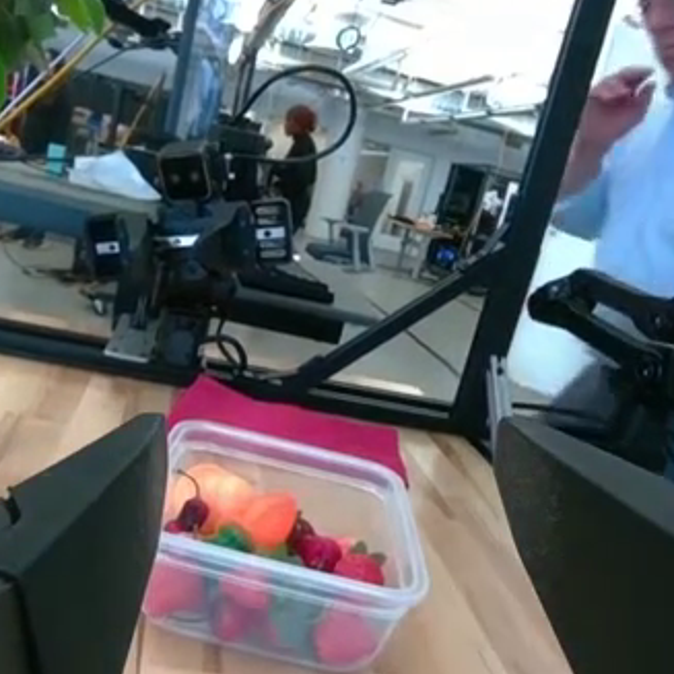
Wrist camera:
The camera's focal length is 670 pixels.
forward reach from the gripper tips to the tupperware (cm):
19.6
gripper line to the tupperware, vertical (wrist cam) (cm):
22.6 down
